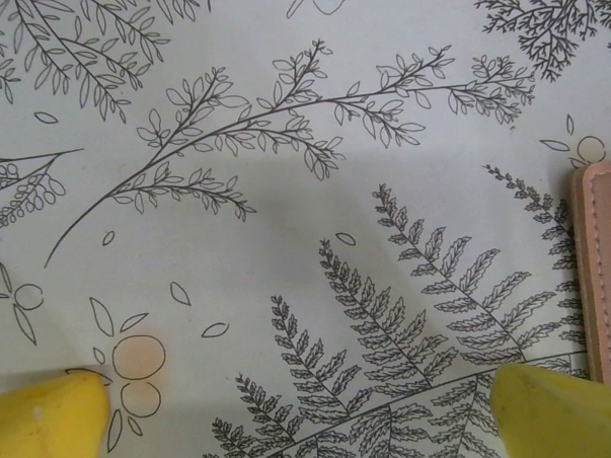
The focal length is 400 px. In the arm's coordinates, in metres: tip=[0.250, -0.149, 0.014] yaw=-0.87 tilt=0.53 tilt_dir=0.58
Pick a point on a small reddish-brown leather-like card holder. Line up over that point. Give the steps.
Small reddish-brown leather-like card holder: at (592, 181)
Where the gripper would land: (297, 385)
Gap right in the picture ≈ 0.075 m
Gap up in the picture ≈ 0.049 m
Picture right, in the arm's axes = (cos(yaw), sin(yaw)) = (cos(-0.87), sin(-0.87)) = (0.645, -0.764)
Picture up, in the arm's axes = (-sin(yaw), cos(yaw)) = (0.764, 0.645)
Move = gap right × picture right + gap up × picture up = 0.075 × (0.645, -0.764) + 0.049 × (0.764, 0.645) = (0.086, -0.026) m
New position = tip + move = (0.250, -0.149) + (0.086, -0.026) = (0.336, -0.175) m
Length of the move = √(0.086² + (-0.026)²) = 0.090 m
Already lined up (within 0.02 m)? 0.090 ≥ 0.02, so no
